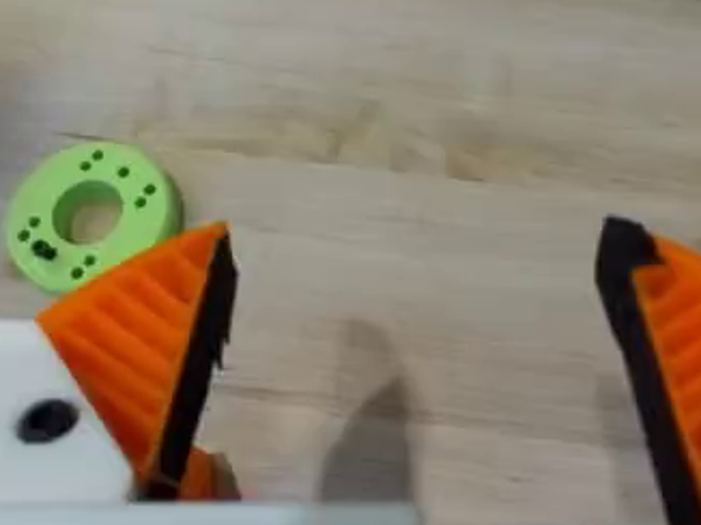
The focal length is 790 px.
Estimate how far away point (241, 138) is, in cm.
46.0
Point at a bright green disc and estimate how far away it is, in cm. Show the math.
Location: (97, 175)
Edges: (10, 250), (158, 170)
Span in the image = sqrt((158 - 10)**2 + (250 - 170)**2) = 168 px
Physical span ~ 8.6 cm
Distance = focal length * physical span / span in the image = 790 * 8.6 / 168 = 40.4 cm
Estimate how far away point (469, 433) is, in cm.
39.2
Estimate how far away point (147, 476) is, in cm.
16.5
